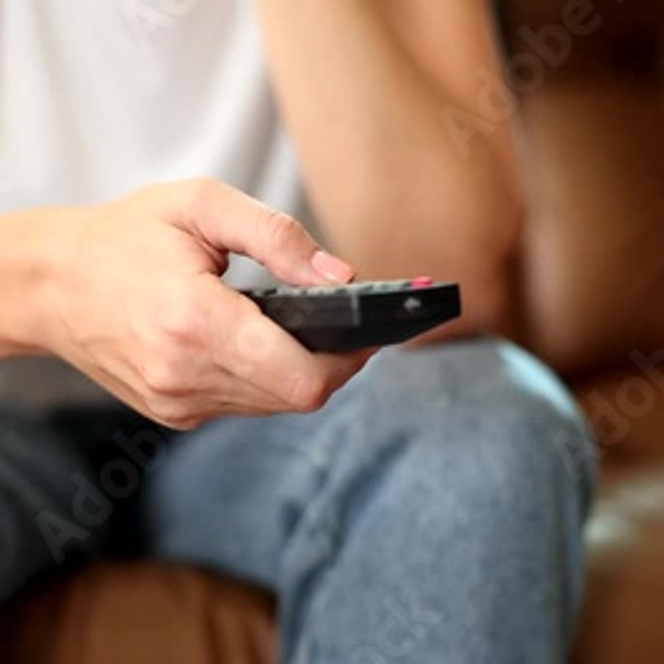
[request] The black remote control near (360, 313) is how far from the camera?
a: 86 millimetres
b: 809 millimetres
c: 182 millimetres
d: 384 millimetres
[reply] b
